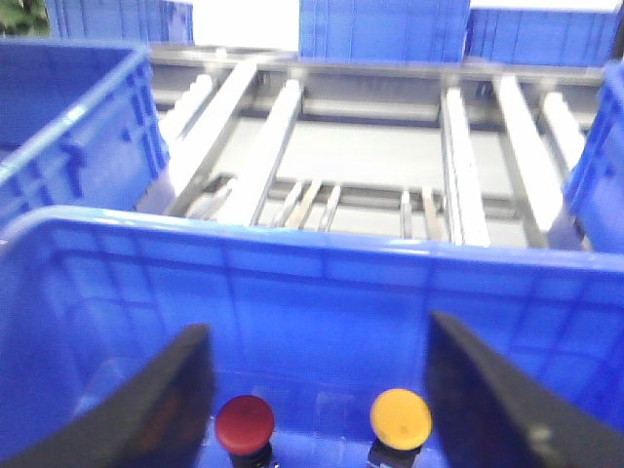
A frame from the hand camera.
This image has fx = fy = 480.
**Question:** Is the red button at (x=246, y=421) to the left or right of the yellow button at (x=402, y=421) in the image?
**Answer:** Left.

**Question:** Is the red button at (x=246, y=421) less than 20 mm wide from edge to edge? Answer yes or no.
**Answer:** No.

